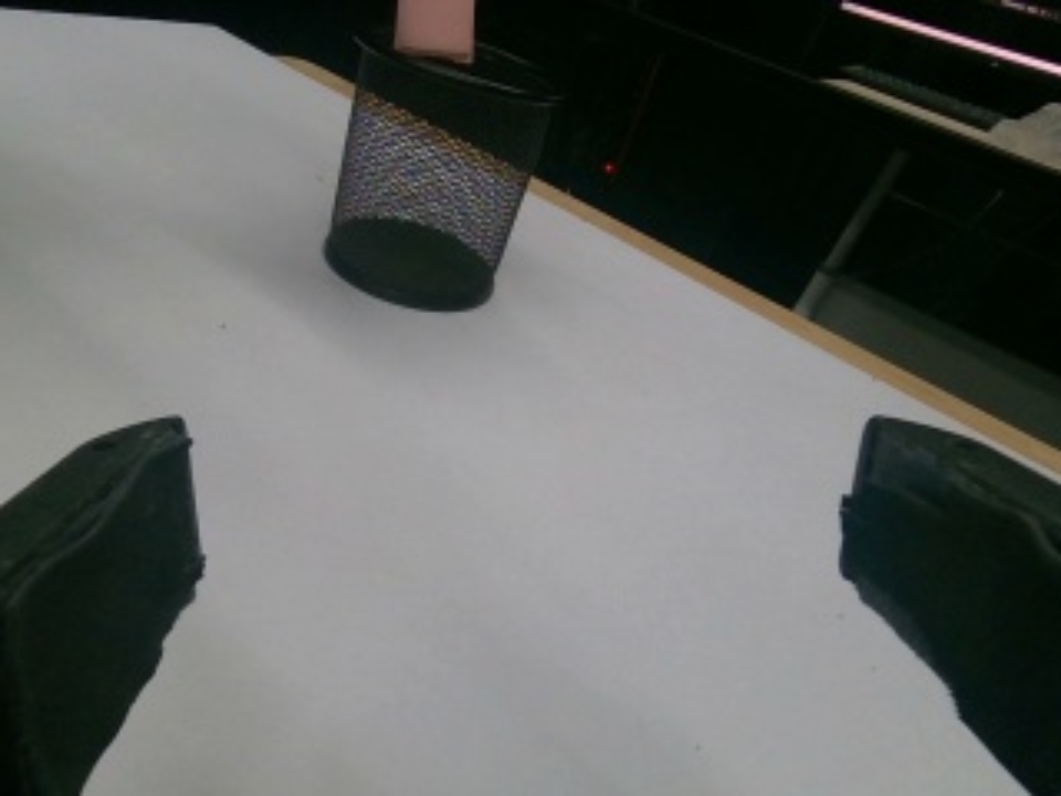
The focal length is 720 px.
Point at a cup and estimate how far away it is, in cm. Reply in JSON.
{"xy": [449, 121], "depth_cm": 27.2}
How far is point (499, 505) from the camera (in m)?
0.23
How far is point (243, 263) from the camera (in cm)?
30.8
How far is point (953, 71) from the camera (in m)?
1.32
